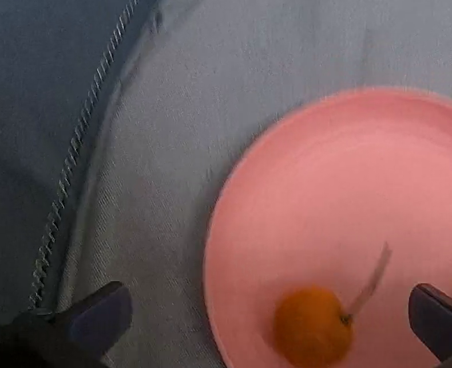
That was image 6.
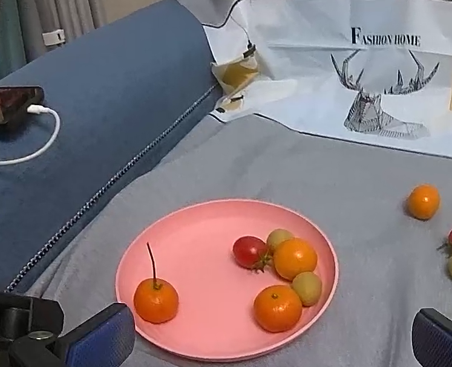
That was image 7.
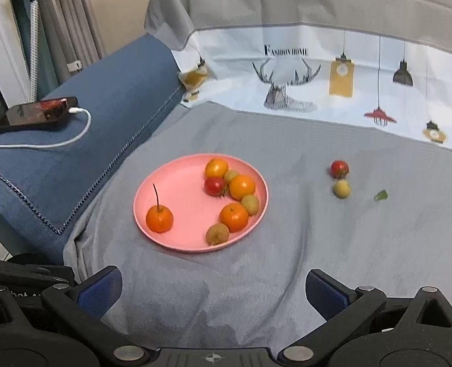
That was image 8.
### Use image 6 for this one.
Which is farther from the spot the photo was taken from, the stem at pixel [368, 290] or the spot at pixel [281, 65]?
The farther one is the spot at pixel [281, 65].

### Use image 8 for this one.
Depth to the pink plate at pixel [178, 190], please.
Estimated at 45.7 cm.

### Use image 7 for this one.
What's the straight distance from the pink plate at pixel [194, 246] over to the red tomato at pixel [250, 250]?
Looks like 6.6 cm.

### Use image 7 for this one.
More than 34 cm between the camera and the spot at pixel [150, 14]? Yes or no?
yes

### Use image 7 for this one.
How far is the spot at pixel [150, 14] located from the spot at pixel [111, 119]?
That's roughly 27.3 cm.

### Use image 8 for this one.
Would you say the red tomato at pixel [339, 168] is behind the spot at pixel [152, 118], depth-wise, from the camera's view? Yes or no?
no

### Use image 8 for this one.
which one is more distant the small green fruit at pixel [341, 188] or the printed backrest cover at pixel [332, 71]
That's the printed backrest cover.

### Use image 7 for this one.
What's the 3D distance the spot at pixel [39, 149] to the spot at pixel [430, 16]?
About 57.6 cm apart.

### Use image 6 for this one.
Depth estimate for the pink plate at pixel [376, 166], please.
I'd estimate 22.5 cm.

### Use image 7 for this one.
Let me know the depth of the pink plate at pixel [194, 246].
The pink plate at pixel [194, 246] sits about 45.1 cm away.

